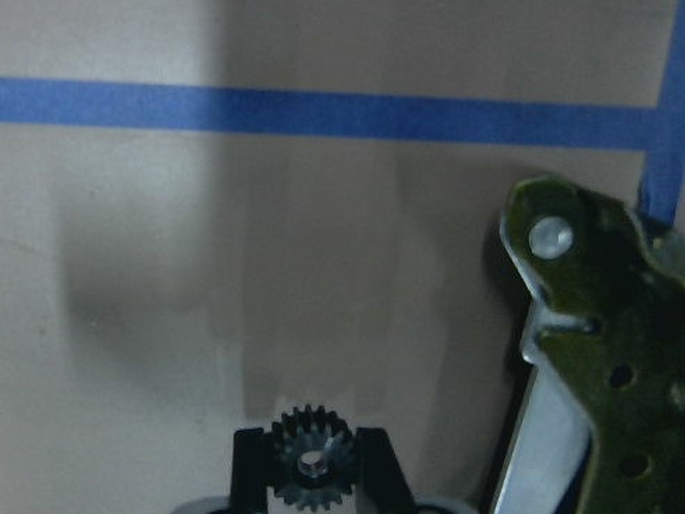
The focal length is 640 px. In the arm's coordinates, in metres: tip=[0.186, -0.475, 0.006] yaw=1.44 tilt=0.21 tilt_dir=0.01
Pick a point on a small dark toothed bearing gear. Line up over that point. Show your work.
Small dark toothed bearing gear: at (313, 443)
Spot straight below the gripper: (309, 468)
Gap right in the image: about -0.001 m
Gap up in the image: about 0.014 m
Image right, in the arm's axes = (cos(yaw), sin(yaw)) = (cos(1.44), sin(1.44)) = (0.130, 0.991)
Image up, in the arm's axes = (-sin(yaw), cos(yaw)) = (-0.991, 0.130)
Move = gap right * image right + gap up * image up = -0.001 * (0.130, 0.991) + 0.014 * (-0.991, 0.130) = (-0.014, 0.001) m
Target = tip + move = (0.186, -0.475) + (-0.014, 0.001) = (0.172, -0.474) m
Length of the move = sqrt((-0.014)^2 + 0.001^2) = 0.014 m
Lined up before moving (within 0.02 m)? 0.014 < 0.02, so yes
